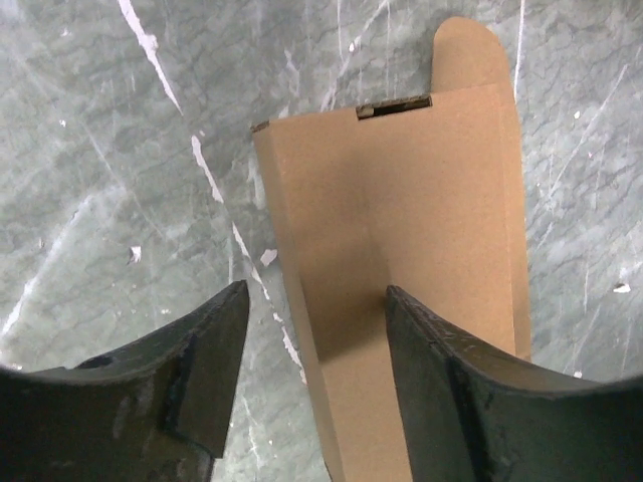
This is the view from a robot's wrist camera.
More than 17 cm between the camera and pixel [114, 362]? no
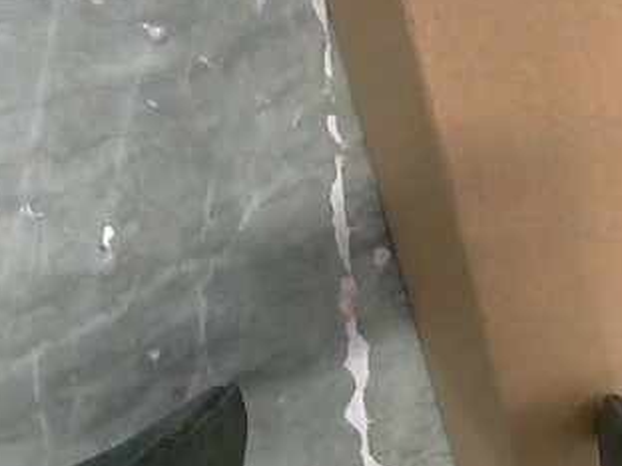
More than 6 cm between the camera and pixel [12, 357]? yes
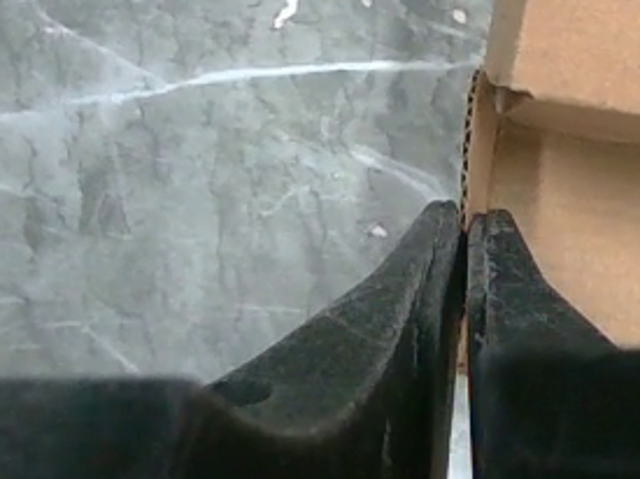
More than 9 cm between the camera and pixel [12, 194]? yes
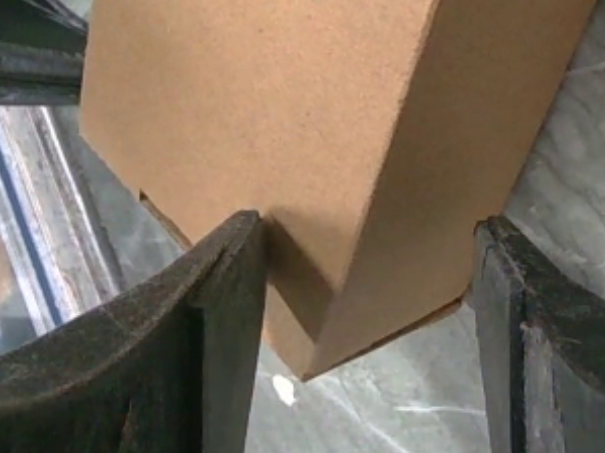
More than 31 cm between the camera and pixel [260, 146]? no
